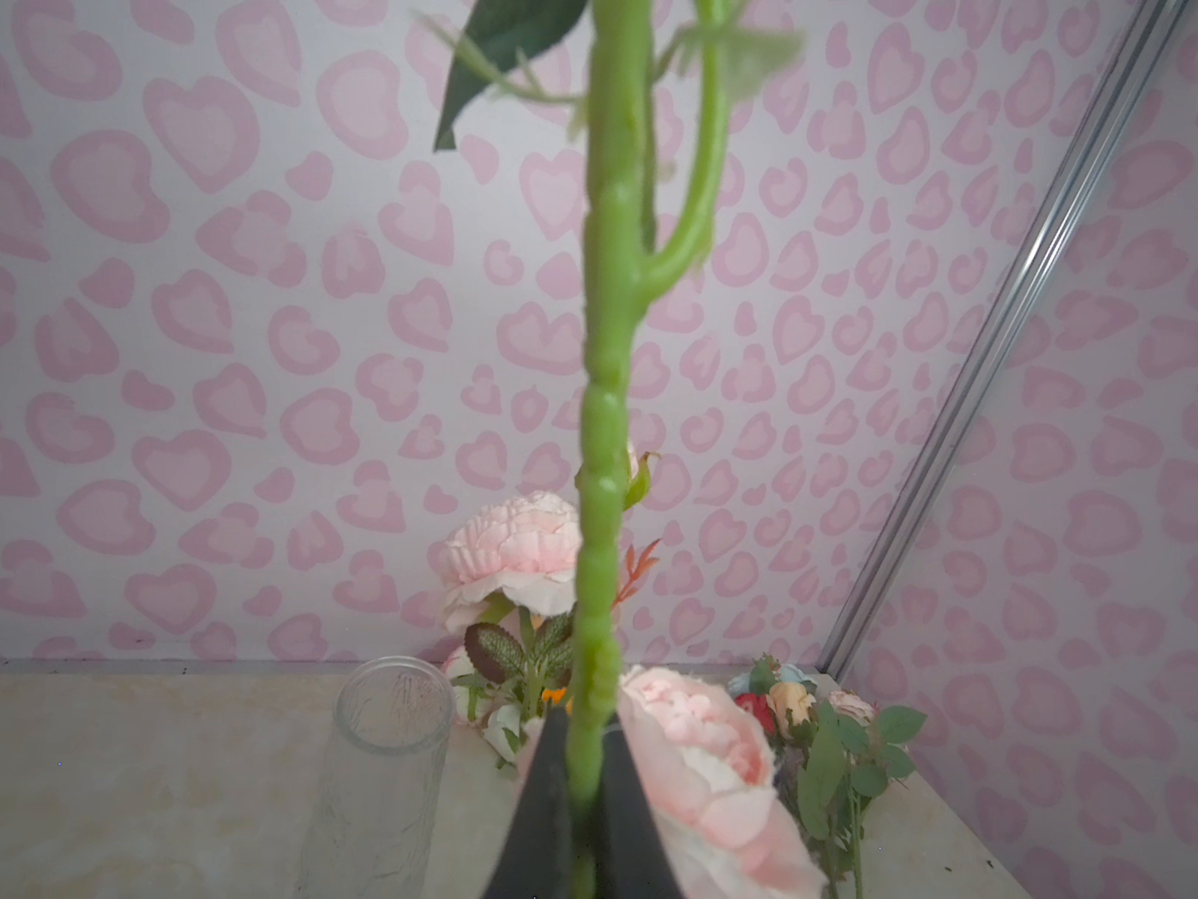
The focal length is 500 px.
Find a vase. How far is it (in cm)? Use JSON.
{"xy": [370, 831], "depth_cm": 27.4}
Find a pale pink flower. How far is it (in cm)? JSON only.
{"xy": [515, 548], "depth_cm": 18.4}
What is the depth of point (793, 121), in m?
0.527
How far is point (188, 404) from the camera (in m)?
0.443
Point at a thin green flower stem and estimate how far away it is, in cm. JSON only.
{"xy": [624, 276], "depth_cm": 5.7}
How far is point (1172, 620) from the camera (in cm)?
51.8
